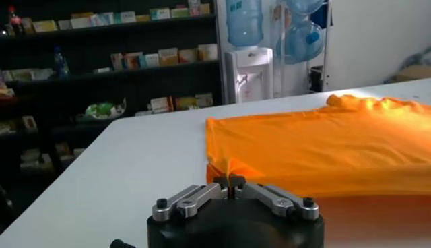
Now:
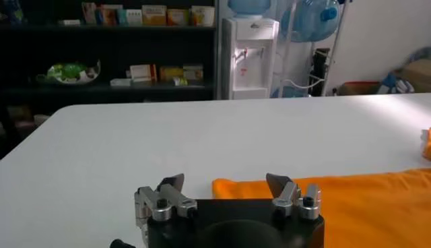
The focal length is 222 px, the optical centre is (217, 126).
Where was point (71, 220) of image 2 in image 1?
[138, 163]
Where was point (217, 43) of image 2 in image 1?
[222, 72]
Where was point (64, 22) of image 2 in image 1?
[98, 70]
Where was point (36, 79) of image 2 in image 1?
[76, 118]
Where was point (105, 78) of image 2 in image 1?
[130, 112]
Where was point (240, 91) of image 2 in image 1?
hidden
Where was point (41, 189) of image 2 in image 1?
[117, 154]
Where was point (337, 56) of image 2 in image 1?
[329, 71]
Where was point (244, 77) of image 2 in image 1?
[248, 98]
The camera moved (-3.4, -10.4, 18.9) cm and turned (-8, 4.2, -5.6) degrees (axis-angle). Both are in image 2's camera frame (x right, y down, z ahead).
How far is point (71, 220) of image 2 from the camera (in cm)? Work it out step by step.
Same point in image 1: (138, 163)
Lens distortion: small
Without the rotation = (138, 163) rotated by (8, -4.2, 5.6) degrees = (118, 124)
Parallax in y = 124 - 220 = -96 px
Pixels from centre = 124 - 126 = -2 px
Depth = (focal length * move down - pixels from centre * move ahead) / parallax = (222 * (-10.4) - (-2) * 18.9) / (-96) = (-2308.8 - (-37.8)) / (-96) = -2271 / (-96) = 23.7 cm
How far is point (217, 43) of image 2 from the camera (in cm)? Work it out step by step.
Same point in image 1: (222, 72)
Lens distortion: small
Without the rotation = (222, 72) rotated by (8, -4.2, 5.6) degrees = (213, 38)
Parallax in y = 38 - 43 = -5 px, too small to triangulate
Estimated depth ≈ 149.3 cm
